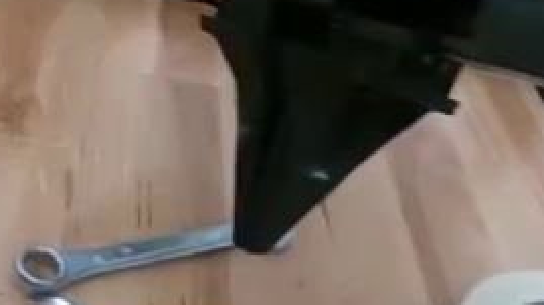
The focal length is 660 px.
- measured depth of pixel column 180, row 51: 0.376 m
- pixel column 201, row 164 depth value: 0.309 m
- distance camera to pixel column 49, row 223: 0.252 m
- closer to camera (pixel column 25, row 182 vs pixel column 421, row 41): pixel column 421, row 41
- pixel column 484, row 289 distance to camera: 0.275 m
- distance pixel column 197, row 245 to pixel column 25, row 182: 0.077 m
